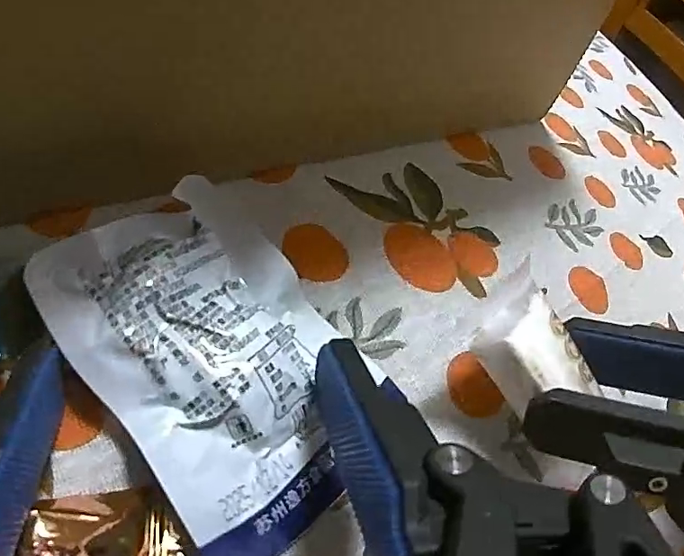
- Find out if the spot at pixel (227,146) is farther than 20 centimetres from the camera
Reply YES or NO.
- NO
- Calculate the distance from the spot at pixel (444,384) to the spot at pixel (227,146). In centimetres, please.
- 9.1 centimetres or so.
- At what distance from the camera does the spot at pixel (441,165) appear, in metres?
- I'd estimate 0.207 metres.
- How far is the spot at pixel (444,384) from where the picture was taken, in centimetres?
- Estimated at 15.3 centimetres.
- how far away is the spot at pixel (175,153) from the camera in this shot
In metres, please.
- 0.141 metres from the camera.
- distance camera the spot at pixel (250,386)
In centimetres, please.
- I'd estimate 11.6 centimetres.
